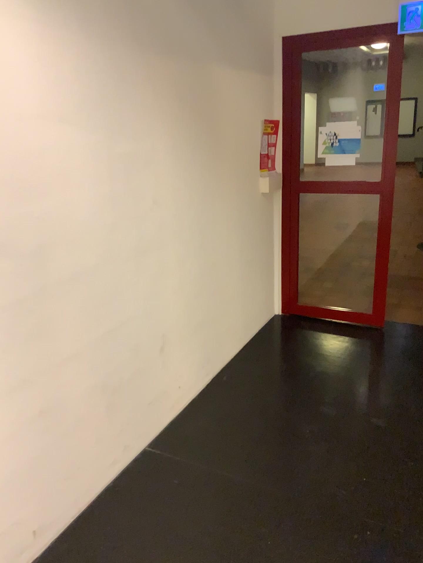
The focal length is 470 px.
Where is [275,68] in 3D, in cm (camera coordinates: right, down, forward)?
(46, -147, 333)

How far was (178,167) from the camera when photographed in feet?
7.87

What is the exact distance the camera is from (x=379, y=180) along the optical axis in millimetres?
3332

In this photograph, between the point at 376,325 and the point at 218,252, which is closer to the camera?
the point at 218,252

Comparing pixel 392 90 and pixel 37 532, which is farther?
pixel 392 90

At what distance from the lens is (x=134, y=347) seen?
2.22 metres

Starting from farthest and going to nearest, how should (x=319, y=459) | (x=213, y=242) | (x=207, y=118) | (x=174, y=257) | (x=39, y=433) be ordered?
(x=213, y=242) > (x=207, y=118) > (x=174, y=257) > (x=319, y=459) > (x=39, y=433)

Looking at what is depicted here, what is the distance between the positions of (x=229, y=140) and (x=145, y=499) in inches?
79.9

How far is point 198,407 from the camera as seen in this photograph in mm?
2684

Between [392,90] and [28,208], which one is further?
[392,90]

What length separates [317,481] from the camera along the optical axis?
207 cm

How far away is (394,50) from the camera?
304cm

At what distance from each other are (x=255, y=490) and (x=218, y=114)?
78.6 inches

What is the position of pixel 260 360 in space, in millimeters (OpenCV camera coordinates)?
(333, 577, 3172)

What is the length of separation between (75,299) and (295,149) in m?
2.34

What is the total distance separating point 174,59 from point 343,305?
2.63m

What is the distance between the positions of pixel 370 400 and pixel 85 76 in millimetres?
2197

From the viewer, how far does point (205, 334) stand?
2863mm

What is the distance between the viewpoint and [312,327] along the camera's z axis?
3.66 metres

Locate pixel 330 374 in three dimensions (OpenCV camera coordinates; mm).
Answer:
(757, 623, 2967)

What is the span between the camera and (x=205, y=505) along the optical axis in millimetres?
1963

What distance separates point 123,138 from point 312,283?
9.85ft

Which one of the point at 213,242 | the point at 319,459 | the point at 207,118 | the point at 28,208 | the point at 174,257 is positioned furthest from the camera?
the point at 213,242
